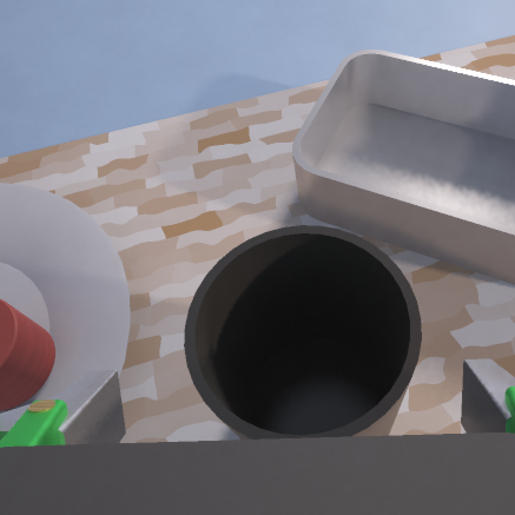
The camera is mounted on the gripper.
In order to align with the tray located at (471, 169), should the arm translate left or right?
I'd say right.
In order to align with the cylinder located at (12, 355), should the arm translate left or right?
I'd say left.
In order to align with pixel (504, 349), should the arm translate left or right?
I'd say right.
